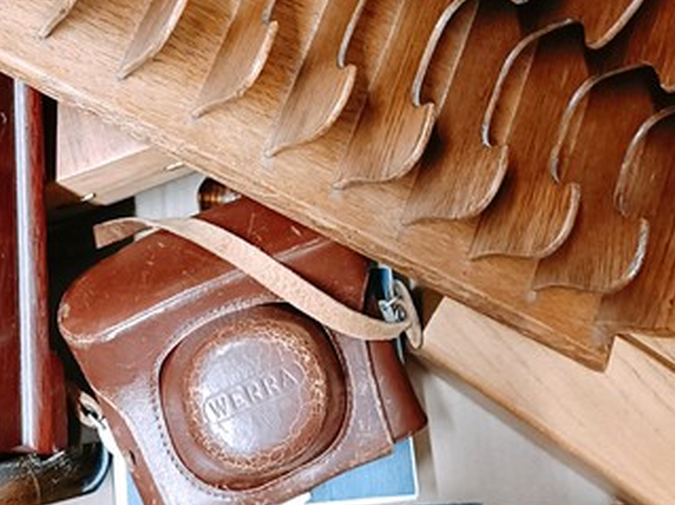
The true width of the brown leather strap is 1.1 cm.
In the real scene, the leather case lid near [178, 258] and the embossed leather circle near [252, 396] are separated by 5.8 cm, point to point.
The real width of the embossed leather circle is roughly 6.3 cm.
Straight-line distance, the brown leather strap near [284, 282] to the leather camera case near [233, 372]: 4.2 cm.
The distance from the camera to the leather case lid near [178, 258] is 65.8 cm.
